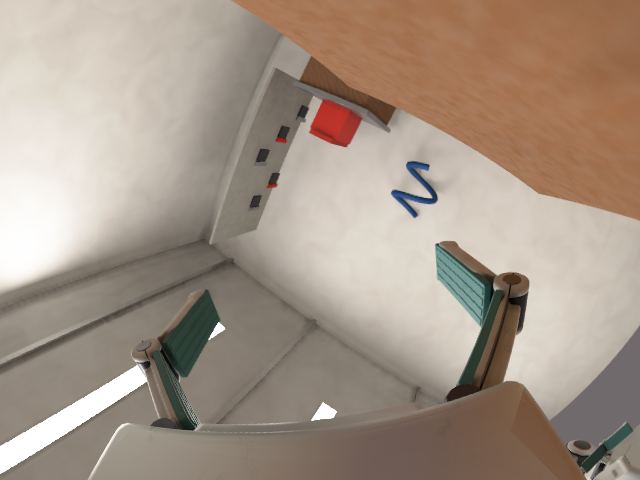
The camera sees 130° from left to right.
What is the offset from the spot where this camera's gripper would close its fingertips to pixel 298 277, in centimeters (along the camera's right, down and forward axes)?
(-26.1, 42.6, 322.4)

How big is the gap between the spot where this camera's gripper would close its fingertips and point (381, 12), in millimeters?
345

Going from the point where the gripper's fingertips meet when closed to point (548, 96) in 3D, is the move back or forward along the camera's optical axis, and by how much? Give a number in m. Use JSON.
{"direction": "forward", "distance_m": 0.058}

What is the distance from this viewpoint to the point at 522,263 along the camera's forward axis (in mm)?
2303

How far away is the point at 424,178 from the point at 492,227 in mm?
828

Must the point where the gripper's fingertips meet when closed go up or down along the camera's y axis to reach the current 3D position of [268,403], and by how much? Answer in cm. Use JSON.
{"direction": "down", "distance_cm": 142.0}

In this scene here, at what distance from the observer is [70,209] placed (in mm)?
1787

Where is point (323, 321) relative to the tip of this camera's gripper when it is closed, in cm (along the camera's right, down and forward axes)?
(4.2, 97.9, 322.2)

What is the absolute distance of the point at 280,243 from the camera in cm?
339.2

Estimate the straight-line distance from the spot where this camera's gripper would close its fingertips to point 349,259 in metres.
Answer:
2.922

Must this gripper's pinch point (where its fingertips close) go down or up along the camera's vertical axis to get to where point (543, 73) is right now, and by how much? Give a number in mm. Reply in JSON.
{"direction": "up", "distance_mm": 203}

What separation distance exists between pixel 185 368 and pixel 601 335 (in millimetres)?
3922

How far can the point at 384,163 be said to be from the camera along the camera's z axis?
2.684m

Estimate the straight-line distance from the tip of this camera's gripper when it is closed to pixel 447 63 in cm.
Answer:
38.7

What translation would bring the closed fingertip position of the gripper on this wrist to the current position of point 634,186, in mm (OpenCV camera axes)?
(449, -104, 46)

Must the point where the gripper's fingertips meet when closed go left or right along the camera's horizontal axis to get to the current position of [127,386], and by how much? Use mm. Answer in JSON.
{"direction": "left", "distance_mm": 1511}

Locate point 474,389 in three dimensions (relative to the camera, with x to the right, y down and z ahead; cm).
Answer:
(3.3, 3.2, 4.8)

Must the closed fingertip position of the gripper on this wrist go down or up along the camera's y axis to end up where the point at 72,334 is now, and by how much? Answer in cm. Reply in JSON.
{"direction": "down", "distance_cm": 79.5}

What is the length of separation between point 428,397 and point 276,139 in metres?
3.441

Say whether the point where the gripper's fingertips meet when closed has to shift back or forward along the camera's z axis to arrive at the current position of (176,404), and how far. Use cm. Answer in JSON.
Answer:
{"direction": "back", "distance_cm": 9.4}
